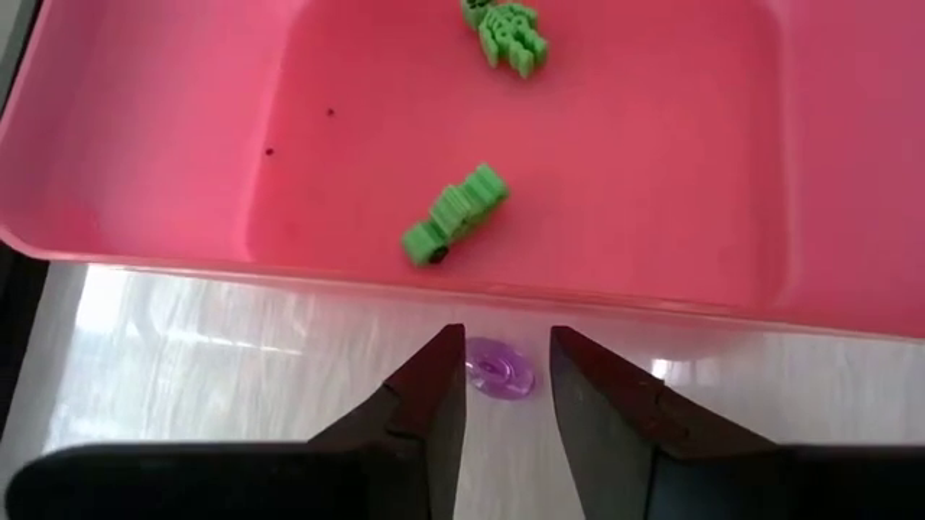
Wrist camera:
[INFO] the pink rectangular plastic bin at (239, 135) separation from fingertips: 10.9 centimetres
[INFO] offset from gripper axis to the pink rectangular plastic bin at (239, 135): left by 8.3 centimetres / up by 4.4 centimetres
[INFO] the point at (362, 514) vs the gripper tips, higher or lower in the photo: lower
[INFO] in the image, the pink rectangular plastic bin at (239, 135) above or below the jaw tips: above
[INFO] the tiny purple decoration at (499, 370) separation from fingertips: 2.6 centimetres
